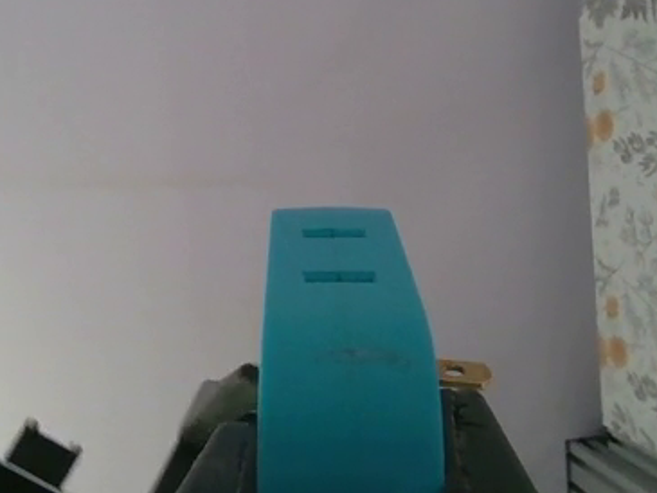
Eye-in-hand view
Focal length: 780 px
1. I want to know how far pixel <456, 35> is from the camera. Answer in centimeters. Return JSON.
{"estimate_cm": 76.4}
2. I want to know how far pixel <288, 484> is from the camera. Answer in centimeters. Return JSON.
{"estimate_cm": 7.8}
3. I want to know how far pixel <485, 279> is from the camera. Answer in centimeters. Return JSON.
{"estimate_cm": 78.6}
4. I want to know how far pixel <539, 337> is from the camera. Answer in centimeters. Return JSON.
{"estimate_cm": 80.0}
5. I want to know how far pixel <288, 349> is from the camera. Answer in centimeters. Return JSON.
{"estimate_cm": 8.2}
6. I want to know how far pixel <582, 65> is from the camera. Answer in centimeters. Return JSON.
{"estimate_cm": 72.9}
